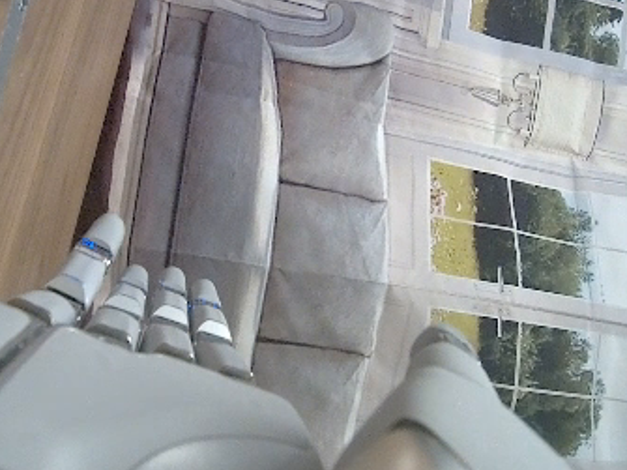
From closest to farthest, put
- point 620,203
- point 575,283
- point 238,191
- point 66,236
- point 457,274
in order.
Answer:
point 66,236
point 238,191
point 457,274
point 575,283
point 620,203

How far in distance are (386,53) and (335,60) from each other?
76 millimetres

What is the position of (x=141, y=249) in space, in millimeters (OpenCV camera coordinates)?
(-209, 17, 475)

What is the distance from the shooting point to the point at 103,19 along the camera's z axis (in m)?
0.414

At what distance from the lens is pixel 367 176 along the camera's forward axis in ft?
1.887

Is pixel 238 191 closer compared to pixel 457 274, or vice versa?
pixel 238 191

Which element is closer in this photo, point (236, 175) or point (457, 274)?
point (236, 175)

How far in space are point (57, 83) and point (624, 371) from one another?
0.773 meters

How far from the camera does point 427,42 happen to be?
645 mm

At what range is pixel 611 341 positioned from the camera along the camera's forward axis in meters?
0.640

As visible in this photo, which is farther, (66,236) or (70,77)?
(66,236)

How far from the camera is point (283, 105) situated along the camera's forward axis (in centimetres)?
56.6

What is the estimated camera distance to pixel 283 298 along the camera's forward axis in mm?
517

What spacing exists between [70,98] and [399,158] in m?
0.417

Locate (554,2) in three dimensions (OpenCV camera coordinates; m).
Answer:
(0.351, -0.318, 0.705)

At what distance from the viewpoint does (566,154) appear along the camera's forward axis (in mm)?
703

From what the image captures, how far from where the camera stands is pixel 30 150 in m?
0.295

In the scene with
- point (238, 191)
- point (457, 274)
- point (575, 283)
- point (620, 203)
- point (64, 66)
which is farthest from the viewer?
point (620, 203)

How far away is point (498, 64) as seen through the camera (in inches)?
26.65

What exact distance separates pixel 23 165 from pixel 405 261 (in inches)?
17.14

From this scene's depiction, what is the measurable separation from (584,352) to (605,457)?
0.445ft

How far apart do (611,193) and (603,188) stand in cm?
1.3

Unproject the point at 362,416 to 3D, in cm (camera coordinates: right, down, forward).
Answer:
(6.0, 22.2, 55.3)
